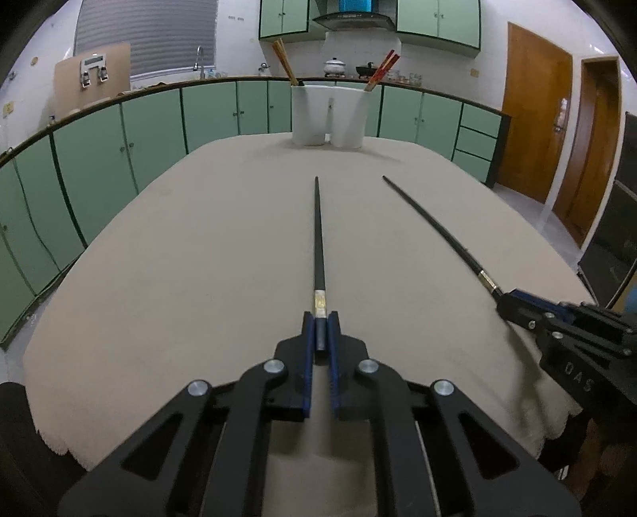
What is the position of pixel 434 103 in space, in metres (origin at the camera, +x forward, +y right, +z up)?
(1.645, 1.002, 1.376)

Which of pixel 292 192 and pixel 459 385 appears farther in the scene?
pixel 292 192

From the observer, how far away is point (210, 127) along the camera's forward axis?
1.427 meters

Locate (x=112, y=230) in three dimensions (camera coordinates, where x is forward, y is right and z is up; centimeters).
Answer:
(20.3, -23.7, 3.4)

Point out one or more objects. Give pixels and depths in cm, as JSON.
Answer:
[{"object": "beige table", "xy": [199, 258], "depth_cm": 17.2}]

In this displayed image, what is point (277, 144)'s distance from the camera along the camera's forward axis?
0.449 m

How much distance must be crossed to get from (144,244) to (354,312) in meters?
0.192

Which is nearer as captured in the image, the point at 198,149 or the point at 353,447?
the point at 353,447

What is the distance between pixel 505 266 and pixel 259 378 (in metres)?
0.221

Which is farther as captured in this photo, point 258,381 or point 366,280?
point 366,280

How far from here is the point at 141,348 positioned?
108 millimetres

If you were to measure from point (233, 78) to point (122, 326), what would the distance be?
1964 millimetres

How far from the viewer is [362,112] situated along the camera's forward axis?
40.2 cm

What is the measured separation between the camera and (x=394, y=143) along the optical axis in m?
0.524

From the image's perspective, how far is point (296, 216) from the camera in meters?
0.223

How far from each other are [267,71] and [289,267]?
10.070ft

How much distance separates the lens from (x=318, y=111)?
39.8 centimetres

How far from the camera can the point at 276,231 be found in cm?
20.2
